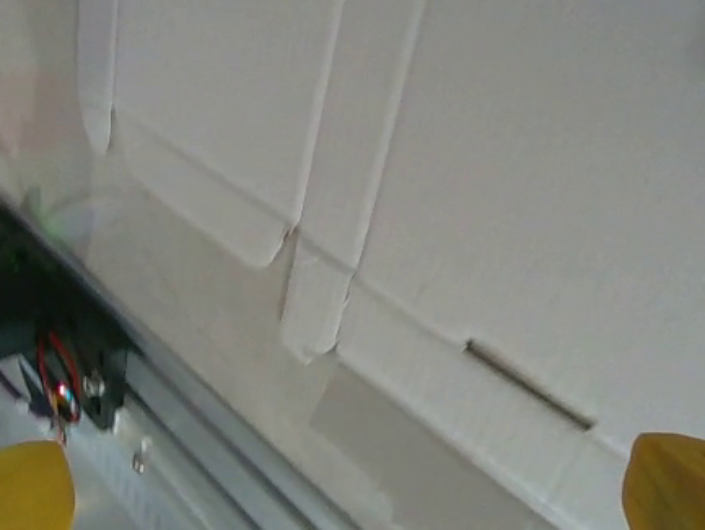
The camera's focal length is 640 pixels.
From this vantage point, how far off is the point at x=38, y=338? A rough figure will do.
Approx. 38 cm

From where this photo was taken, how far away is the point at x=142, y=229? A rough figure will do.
Approx. 30 cm

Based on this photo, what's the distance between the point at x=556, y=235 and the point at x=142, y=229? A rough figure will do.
Approx. 21 cm

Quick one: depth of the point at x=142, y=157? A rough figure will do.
Approx. 29 cm

